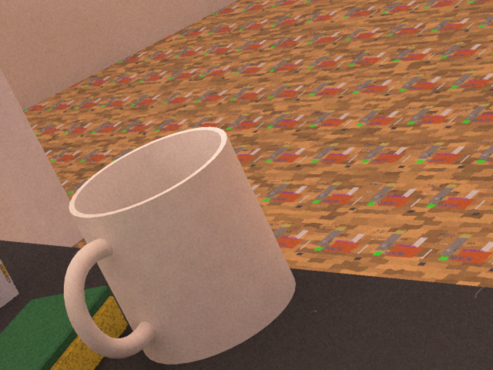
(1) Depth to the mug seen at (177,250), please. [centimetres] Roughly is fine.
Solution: I'd say 66 cm.
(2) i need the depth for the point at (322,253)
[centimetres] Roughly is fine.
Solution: Depth: 239 cm.
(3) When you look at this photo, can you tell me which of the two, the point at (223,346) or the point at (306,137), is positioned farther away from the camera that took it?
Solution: The point at (306,137) is more distant.
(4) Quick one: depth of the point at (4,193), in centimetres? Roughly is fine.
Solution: 284 cm, roughly.
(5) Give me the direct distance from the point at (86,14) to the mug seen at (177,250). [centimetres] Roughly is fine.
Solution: I get 366 cm.
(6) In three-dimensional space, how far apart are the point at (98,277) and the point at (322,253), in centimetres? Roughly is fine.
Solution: Just about 156 cm.
